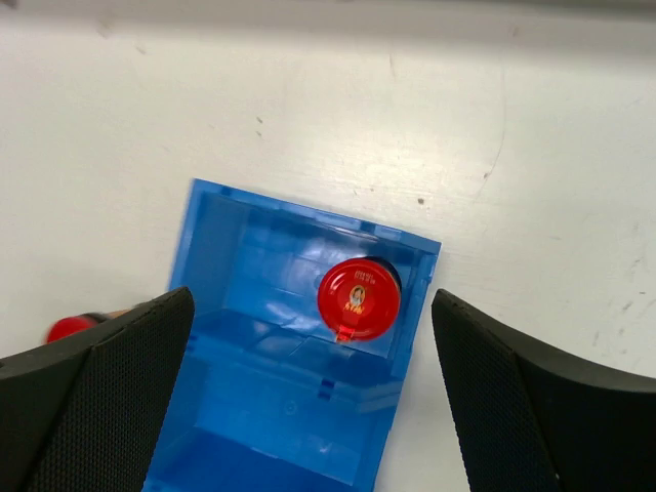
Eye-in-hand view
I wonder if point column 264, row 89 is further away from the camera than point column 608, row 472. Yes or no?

Yes

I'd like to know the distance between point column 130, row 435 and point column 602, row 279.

17.8 inches

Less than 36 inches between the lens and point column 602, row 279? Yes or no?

Yes

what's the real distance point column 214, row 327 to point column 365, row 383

6.3 inches

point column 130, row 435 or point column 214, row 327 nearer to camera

Point column 130, row 435

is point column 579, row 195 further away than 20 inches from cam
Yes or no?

No

